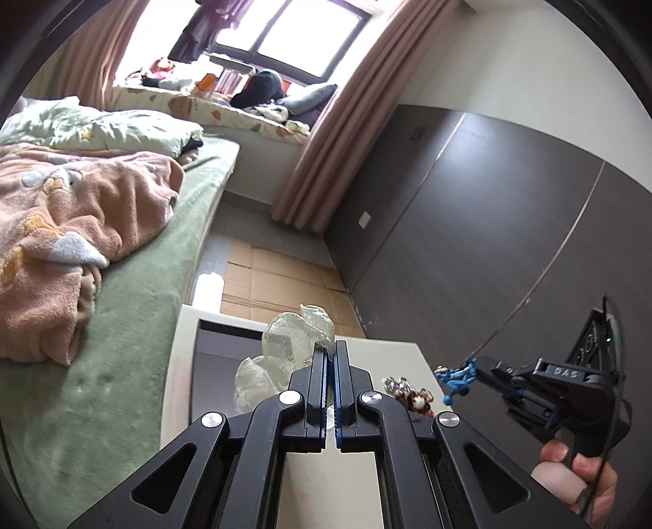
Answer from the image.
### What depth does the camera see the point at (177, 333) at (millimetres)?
259 mm

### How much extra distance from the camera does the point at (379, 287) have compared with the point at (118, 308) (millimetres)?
967 mm

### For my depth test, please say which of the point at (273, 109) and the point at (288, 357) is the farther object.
The point at (273, 109)

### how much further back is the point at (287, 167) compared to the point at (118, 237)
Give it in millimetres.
1281 mm

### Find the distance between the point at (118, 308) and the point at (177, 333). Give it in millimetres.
88 mm

